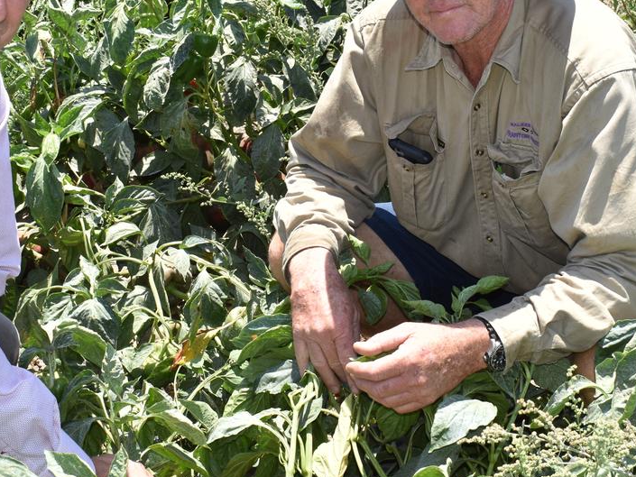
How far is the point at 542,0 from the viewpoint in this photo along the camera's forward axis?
243 cm

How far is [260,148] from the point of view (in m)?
3.10

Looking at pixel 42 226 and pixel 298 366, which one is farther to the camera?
pixel 42 226

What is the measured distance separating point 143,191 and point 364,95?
728 millimetres

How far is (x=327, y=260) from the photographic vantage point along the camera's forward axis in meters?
2.47

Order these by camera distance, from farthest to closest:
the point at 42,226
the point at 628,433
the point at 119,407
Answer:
1. the point at 42,226
2. the point at 119,407
3. the point at 628,433

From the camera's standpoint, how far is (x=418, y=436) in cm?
234

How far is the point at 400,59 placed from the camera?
8.63 feet

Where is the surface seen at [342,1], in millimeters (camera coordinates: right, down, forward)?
(77, -748, 3493)

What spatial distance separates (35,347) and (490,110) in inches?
45.9

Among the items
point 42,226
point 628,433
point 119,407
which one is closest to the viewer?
point 628,433

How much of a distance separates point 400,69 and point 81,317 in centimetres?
95

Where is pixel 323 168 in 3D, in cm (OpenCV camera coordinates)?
(1, -17, 275)

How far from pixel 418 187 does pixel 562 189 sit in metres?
0.47

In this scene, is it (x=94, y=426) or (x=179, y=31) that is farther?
(x=179, y=31)

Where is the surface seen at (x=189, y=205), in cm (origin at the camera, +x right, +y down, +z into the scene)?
(-39, -10, 334)

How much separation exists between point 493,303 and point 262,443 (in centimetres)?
74

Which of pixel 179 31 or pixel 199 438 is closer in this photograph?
pixel 199 438

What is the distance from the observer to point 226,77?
3097mm

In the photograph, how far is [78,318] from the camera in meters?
2.59

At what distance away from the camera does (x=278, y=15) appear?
3217 millimetres

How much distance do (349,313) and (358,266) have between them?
0.83ft

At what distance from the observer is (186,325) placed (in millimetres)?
2763
